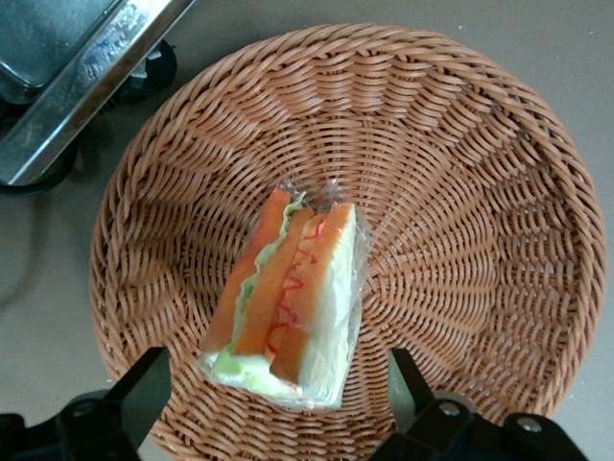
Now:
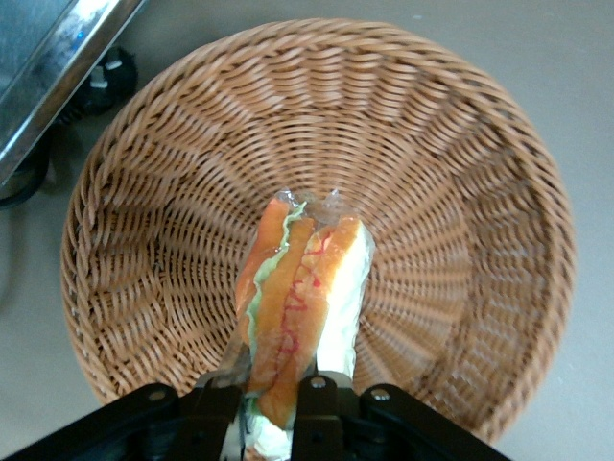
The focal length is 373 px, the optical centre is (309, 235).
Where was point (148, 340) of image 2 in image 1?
[169, 336]
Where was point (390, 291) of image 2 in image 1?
[414, 299]
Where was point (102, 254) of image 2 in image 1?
[132, 248]
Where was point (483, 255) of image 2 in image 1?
[507, 269]
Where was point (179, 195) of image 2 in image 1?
[210, 191]
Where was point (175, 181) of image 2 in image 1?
[206, 177]
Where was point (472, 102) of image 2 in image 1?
[516, 118]
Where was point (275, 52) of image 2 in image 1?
[325, 55]
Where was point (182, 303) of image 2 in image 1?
[205, 301]
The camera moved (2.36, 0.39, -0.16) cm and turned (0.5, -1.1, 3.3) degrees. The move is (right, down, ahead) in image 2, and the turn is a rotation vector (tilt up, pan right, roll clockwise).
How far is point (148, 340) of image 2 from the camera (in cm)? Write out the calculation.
In image 1: (169, 336)
Lens distortion: small
Corrected for the turn = (169, 336) rotated by (-0.5, 1.1, -3.3) degrees = (183, 346)
Shift in x = 183 − 148 = 35 px
Pixels from centre = 183 − 309 = -126 px
Depth = (focal length × move right − pixels from centre × move ahead) / shift = (373 × 2.36 − (-126) × (-0.16)) / 35 = (880.28 − 20.16) / 35 = 860.12 / 35 = 24.6 cm
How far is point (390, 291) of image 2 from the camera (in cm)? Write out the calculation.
In image 1: (414, 299)
Lens distortion: small
Corrected for the turn = (414, 299) rotated by (-0.5, 1.1, -3.3) degrees = (426, 296)
Shift in x = 426 − 390 = 36 px
Pixels from centre = 426 − 309 = 117 px
Depth = (focal length × move right − pixels from centre × move ahead) / shift = (373 × 2.36 − 117 × (-0.16)) / 36 = (880.28 − (-18.72)) / 36 = 899 / 36 = 25.0 cm
